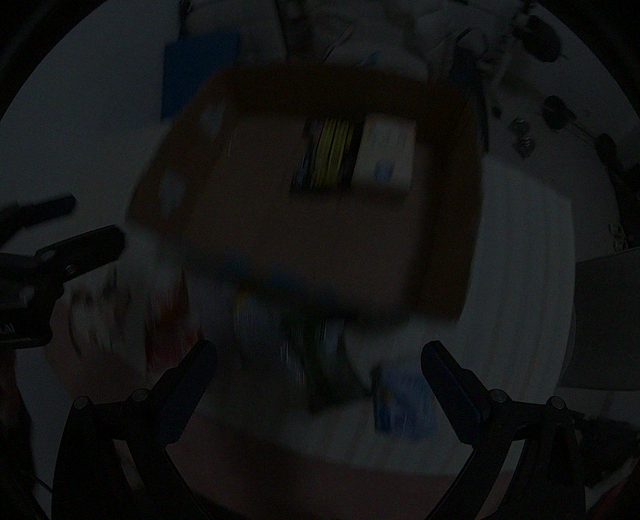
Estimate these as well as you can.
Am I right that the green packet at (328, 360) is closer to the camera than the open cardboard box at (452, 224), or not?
No.

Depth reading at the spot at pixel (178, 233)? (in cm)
Approximately 29.1 cm.

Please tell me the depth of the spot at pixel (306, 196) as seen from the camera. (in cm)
Approximately 27.6 cm.

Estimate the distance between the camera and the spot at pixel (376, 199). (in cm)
Approximately 26.2 cm.

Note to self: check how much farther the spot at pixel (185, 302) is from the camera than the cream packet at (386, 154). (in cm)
Approximately 4.3 cm.

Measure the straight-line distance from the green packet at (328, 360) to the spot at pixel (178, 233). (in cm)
Approximately 24.7 cm.

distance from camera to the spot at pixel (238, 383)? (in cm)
Approximately 25.3 cm.

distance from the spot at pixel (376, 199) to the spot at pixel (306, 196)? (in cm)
Approximately 7.9 cm.

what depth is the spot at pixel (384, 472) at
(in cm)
Approximately 21.0 cm.

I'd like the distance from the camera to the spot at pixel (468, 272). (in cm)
Approximately 15.4 cm.

